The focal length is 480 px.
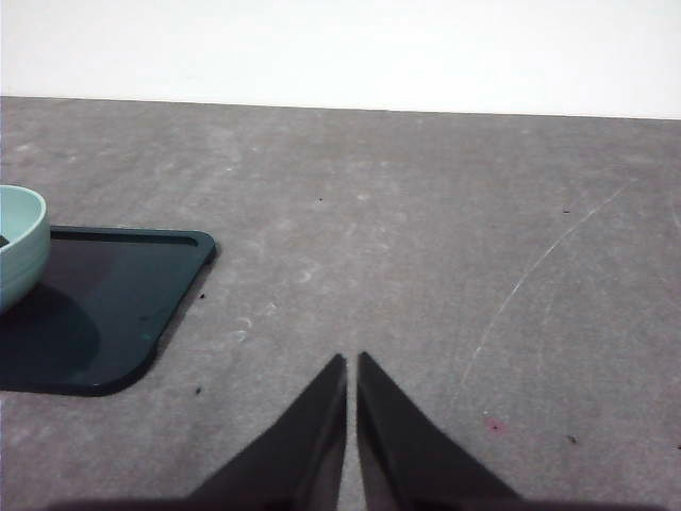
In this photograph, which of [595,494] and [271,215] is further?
[271,215]

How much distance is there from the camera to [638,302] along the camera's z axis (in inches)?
12.88

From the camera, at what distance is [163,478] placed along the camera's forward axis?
221 millimetres

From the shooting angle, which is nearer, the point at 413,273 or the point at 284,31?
the point at 413,273

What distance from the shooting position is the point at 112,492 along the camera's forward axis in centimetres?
21.5

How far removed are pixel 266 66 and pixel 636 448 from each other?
61.6cm

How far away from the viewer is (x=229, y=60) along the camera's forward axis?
669 mm

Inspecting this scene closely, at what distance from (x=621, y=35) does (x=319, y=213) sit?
470 millimetres

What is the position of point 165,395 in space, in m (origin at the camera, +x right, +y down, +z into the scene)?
(-0.099, 0.077, 0.261)

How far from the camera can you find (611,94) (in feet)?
2.094

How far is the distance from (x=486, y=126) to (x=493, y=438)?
0.476 metres

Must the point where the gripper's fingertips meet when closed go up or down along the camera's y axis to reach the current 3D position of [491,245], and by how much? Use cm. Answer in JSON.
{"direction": "up", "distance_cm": 3.7}

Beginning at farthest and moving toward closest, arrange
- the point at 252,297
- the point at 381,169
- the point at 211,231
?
the point at 381,169
the point at 211,231
the point at 252,297

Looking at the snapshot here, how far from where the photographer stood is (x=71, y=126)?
619 mm

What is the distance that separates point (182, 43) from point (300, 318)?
0.523 m

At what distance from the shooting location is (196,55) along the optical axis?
67.2 cm

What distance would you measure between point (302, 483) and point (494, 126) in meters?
0.622

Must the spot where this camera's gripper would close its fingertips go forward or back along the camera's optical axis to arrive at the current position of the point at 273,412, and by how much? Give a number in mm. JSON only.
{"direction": "forward", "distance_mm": 128}

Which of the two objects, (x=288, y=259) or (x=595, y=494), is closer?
(x=595, y=494)

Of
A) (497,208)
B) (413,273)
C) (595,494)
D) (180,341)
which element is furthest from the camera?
(497,208)

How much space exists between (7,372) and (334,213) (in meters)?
0.261

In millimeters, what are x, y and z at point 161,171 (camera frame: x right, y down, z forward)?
(-197, -86, 505)

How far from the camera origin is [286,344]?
0.293 meters

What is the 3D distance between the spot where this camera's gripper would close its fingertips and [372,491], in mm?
31

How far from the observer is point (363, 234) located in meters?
0.400

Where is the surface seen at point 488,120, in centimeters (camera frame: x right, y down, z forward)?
(18.8, -17.9, 64.6)

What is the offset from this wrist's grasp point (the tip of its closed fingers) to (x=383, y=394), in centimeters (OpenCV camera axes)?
(0.6, -0.1, -2.6)
